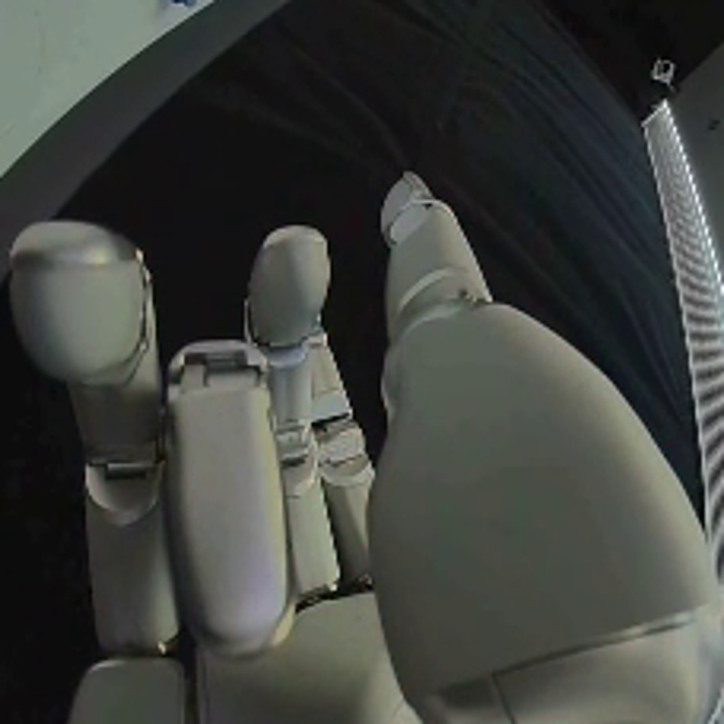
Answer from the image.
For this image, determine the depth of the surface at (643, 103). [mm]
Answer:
2322
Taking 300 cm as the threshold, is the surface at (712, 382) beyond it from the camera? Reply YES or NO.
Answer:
NO.
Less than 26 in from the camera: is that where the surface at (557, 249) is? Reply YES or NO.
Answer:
NO.
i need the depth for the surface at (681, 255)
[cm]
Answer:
182.8
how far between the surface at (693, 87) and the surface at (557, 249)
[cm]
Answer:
208.1
